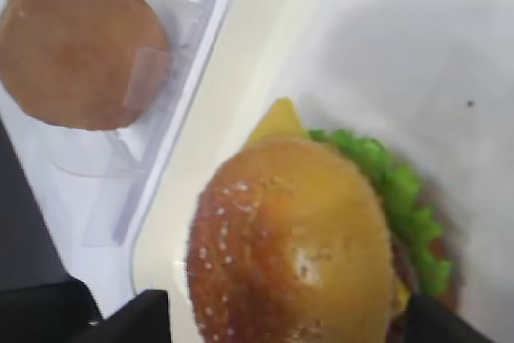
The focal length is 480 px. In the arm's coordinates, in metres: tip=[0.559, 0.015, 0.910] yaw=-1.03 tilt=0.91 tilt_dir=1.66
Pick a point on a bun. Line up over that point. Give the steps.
Bun: at (68, 51)
Going straight down, the gripper lands at: (292, 316)
Offset right in the picture ≈ -0.199 m
Offset up in the picture ≈ 0.114 m
Picture right, in the arm's axes = (cos(yaw), sin(yaw)) = (cos(-1.03), sin(-1.03)) = (0.515, -0.857)
Picture up, in the arm's axes = (-sin(yaw), cos(yaw)) = (0.857, 0.515)
Move = offset right × picture right + offset up × picture up = -0.199 × (0.515, -0.857) + 0.114 × (0.857, 0.515) = (-0.005, 0.229) m
Target = tip + move = (0.559, 0.015) + (-0.005, 0.229) = (0.554, 0.244) m
Length of the move = √((-0.005)² + 0.229²) = 0.229 m
Lined up before moving (within 0.02 m)? 0.229 ≥ 0.02, so no
